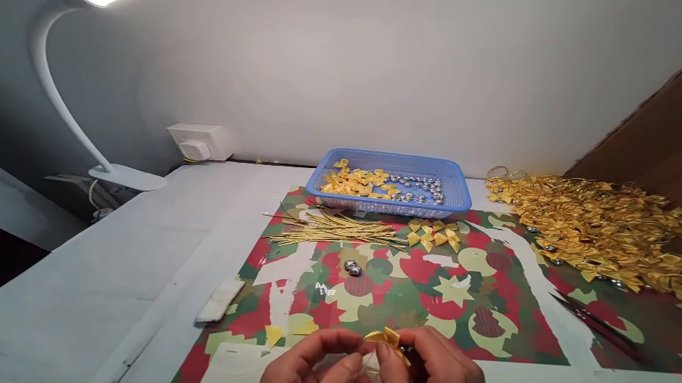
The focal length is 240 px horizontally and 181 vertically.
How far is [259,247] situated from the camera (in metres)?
0.36

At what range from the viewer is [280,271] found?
1.080 ft

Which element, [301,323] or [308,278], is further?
[308,278]

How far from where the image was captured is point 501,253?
13.56 inches

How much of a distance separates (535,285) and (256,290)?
36.3 centimetres

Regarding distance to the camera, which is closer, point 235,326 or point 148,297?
point 235,326

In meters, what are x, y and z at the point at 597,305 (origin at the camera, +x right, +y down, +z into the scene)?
(0.333, 0.196, 0.274)

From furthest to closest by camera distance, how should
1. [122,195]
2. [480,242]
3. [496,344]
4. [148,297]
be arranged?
[122,195] > [480,242] > [148,297] > [496,344]

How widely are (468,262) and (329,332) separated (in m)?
0.23

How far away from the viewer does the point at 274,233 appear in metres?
0.38

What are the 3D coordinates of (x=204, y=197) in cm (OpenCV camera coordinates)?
(-23.9, 1.3, 46.6)

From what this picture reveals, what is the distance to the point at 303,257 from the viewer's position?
1.135 feet

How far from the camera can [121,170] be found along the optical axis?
50.7 centimetres

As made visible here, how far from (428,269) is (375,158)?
31.0 cm

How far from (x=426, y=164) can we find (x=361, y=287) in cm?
34.5

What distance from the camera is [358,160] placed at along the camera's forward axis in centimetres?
52.7

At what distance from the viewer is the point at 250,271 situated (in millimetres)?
331

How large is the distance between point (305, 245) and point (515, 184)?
0.46 meters

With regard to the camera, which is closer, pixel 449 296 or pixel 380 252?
pixel 449 296

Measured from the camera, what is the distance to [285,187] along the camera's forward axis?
0.49 meters

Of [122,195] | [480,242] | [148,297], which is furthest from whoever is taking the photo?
[122,195]

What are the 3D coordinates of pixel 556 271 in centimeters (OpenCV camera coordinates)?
(31.3, 15.5, 31.5)

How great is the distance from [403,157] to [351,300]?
1.200ft
